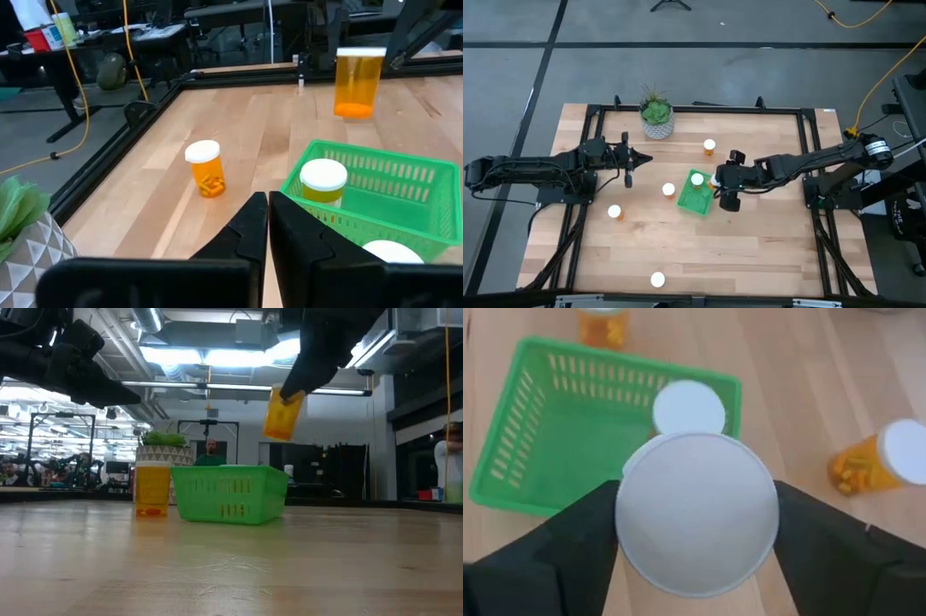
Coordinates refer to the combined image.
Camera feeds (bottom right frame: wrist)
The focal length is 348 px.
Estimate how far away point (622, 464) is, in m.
0.263
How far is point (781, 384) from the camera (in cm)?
30.5
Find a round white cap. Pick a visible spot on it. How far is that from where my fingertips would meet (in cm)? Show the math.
Where the fingertips would meet: at (687, 505), depth ≈ 10.9 cm
Round white cap: at (696, 528), depth ≈ 9.0 cm
Forward = object depth - fingertip depth = 9.0 - 10.9 = -1.9 cm
Right of the fingertips ≈ 0.1 cm
Down from the fingertips ≈ 0.3 cm
Distance = sqrt(forward^2 + right^2 + down^2) = sqrt((-1.9)^2 + 0.1^2 + 0.3^2) = 1.9 cm
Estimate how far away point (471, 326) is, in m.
0.282
